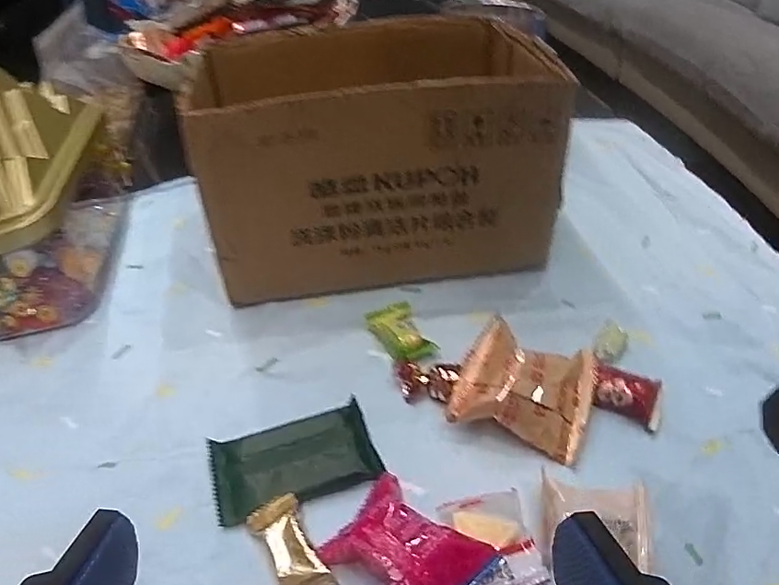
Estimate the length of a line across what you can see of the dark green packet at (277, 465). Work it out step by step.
Physical size ≈ 8.8 cm
Endpoints: (213, 485), (369, 438)
Size in pixels = sqrt((369 - 213)^2 + (485 - 438)^2) = 163 px
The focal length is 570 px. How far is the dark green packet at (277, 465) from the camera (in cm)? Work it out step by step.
Distance = focal length * physical size / size in pixels = 570 * 8.8 / 163 = 30.8 cm
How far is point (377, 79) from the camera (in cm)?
40.8
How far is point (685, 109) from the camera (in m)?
1.020
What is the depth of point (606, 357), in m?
0.332
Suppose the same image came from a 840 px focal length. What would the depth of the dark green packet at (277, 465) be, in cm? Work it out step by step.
Distance = focal length * physical size / size in pixels = 840 * 8.8 / 163 = 45.3 cm
